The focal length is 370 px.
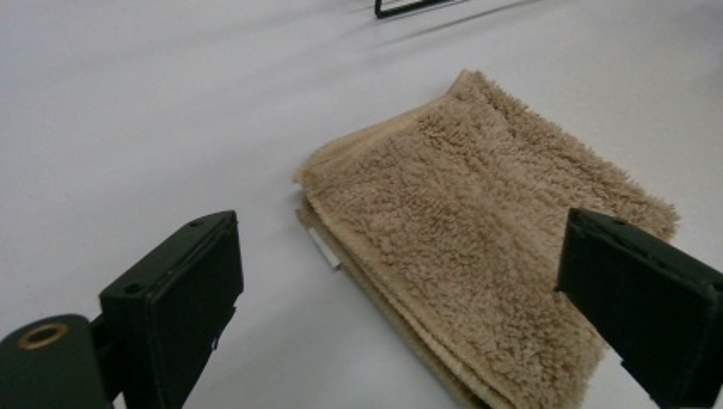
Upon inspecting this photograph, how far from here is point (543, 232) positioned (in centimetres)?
15.9

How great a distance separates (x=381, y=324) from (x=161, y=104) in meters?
0.15

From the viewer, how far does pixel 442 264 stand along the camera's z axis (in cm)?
14.7

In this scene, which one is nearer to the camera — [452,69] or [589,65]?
[452,69]

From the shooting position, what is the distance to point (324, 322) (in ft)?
0.45

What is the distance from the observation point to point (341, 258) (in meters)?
0.15

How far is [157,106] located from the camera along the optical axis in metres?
0.18

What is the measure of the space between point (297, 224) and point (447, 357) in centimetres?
7.8

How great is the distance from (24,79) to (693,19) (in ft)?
1.51

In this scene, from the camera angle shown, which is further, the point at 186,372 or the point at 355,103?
the point at 355,103

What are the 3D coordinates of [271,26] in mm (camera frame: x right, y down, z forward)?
(-55, -110, 228)

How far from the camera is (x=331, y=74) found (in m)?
0.21

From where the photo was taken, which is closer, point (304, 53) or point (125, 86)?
point (125, 86)

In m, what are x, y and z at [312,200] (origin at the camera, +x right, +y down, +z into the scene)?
(-0.020, -0.002, 0.157)

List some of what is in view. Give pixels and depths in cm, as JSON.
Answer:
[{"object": "towel", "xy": [478, 230], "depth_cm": 15.4}]

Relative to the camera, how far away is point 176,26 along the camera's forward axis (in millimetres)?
217

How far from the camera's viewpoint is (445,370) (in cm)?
13.1

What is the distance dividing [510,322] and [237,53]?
0.20 metres
